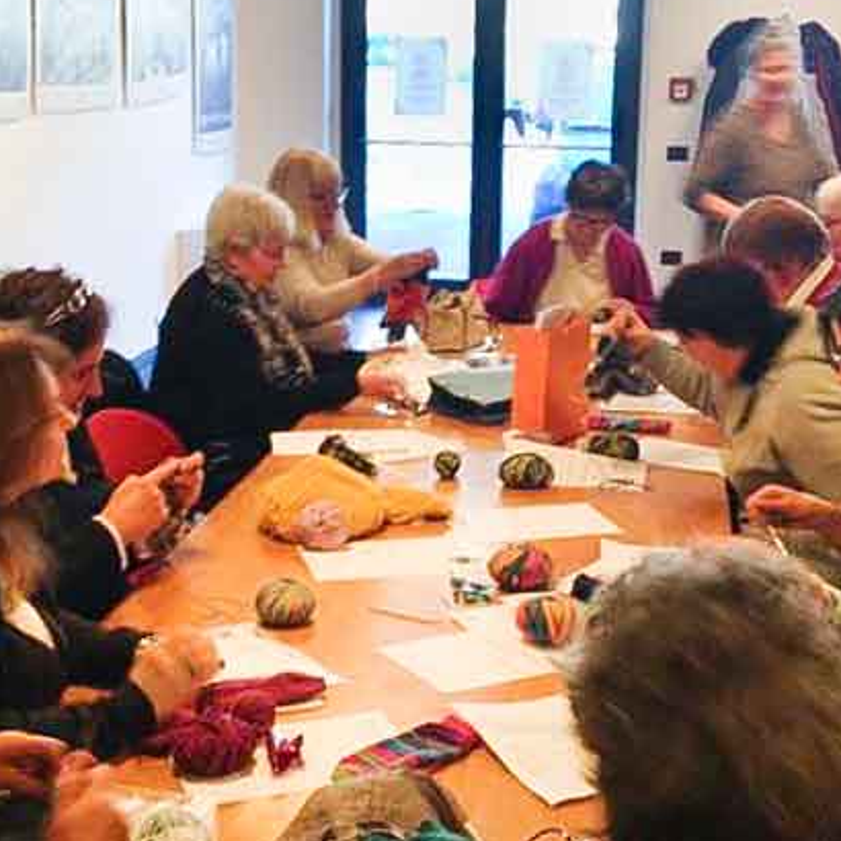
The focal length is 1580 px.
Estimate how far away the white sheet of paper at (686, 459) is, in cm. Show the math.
Opposite edges: (639, 450), (722, 460)
True span: about 19.2 cm
Span in the image = sqrt((722 - 639)^2 + (460 - 450)^2) = 84 px
Distance from the camera = focal length * true span / span in the image = 1580 * 19.2 / 84 = 361.1 cm
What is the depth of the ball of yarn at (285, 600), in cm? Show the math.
Opposite edges: (254, 604), (317, 604)
True span: about 9.7 cm
Span in the image = 317 - 254 = 63 px
Distance from the camera = focal length * true span / span in the image = 1580 * 9.7 / 63 = 243.3 cm
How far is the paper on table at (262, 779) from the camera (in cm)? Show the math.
Opposite edges: (212, 806), (366, 710)
True span: about 22.8 cm
Span in the image = sqrt((366 - 212)^2 + (806 - 710)^2) = 181 px
Distance from the camera = focal length * true span / span in the image = 1580 * 22.8 / 181 = 199.0 cm
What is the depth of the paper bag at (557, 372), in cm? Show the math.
Opposite edges: (561, 318), (557, 444)
True span: about 29.8 cm
Span in the image = sqrt((561 - 557)^2 + (444 - 318)^2) = 126 px
Distance from the camera = focal length * true span / span in the image = 1580 * 29.8 / 126 = 373.7 cm
